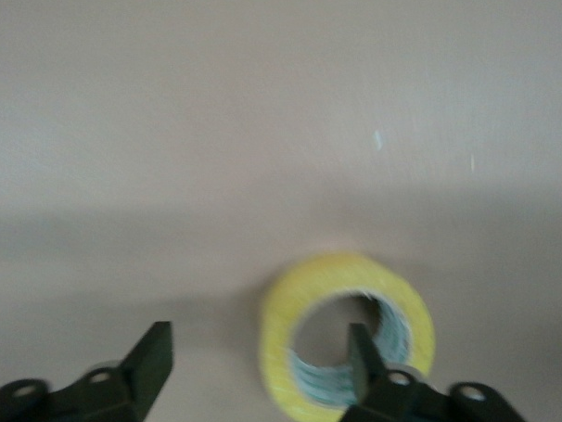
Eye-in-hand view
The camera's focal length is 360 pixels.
Distance from the spot at (263, 58) to the spot at (362, 371)? Give it in mm.
Answer: 209 millimeters
how far apart the spot at (78, 272) and the spot at (404, 270)
Give it in mm.
Answer: 239 millimeters
I want to know how far the spot at (404, 270) is from the camera. Give it in mm.
Answer: 271 millimeters
depth from camera for the spot at (460, 325)
Give it in mm.
Answer: 279 millimeters
how about the spot at (78, 272), is it farther than 140 millimeters from the camera
(yes/no)
Answer: yes
